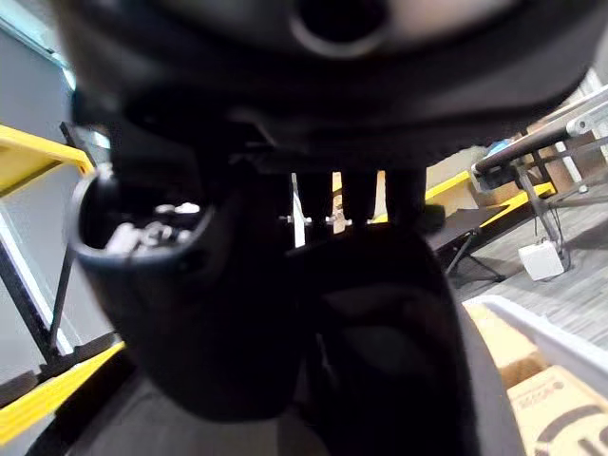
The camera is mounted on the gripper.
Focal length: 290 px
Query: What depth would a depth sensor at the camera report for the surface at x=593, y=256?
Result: In camera coordinates, the surface at x=593, y=256 has a depth of 1420 millimetres.
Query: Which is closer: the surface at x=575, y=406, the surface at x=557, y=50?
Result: Comparing the surface at x=575, y=406 with the surface at x=557, y=50, the nearer to the camera is the surface at x=557, y=50.
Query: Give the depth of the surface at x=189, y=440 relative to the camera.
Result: From the viewpoint of this photo, the surface at x=189, y=440 is 108 millimetres away.
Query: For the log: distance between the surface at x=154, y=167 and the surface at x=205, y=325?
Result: Taking depth into account, the surface at x=154, y=167 and the surface at x=205, y=325 are 36 millimetres apart.
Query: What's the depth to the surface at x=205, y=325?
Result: The estimated depth of the surface at x=205, y=325 from the camera is 63 millimetres.
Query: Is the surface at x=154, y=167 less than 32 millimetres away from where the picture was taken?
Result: no
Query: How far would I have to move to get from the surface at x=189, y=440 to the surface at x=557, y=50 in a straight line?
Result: A straight line from the surface at x=189, y=440 to the surface at x=557, y=50 would be 150 millimetres long.
